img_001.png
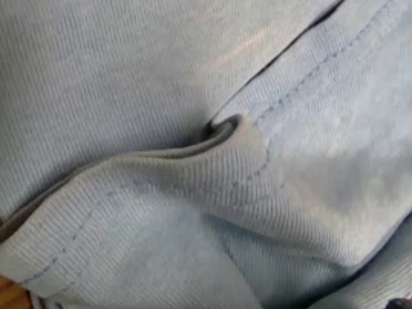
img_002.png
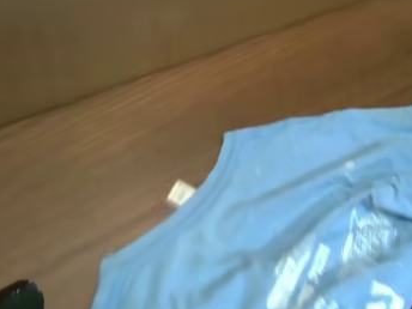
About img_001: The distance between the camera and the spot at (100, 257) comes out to 9 cm.
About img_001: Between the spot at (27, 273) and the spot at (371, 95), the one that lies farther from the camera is the spot at (371, 95).
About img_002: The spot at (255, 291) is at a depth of 39 cm.
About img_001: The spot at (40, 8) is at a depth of 8 cm.
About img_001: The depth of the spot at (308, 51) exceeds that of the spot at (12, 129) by 4 cm.
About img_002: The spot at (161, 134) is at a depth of 47 cm.
